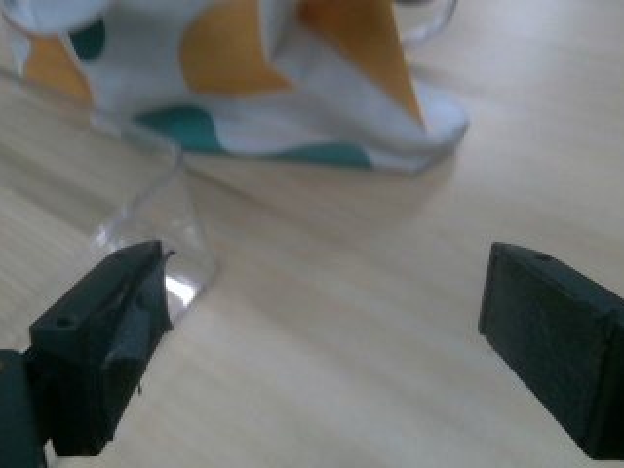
- farther target (the point at <615, 137>, the point at <100, 240>): The point at <615, 137>.
- farther from camera (the point at <593, 291> vs the point at <465, 234>): The point at <465, 234>.
- real distance the point at <517, 65> to the point at <465, 234>: 17.8 cm.
- the point at <422, 392> range from camera: 18.1 cm.
- Euclidean distance the point at <412, 38> to the point at <100, 240>: 29.0 cm.
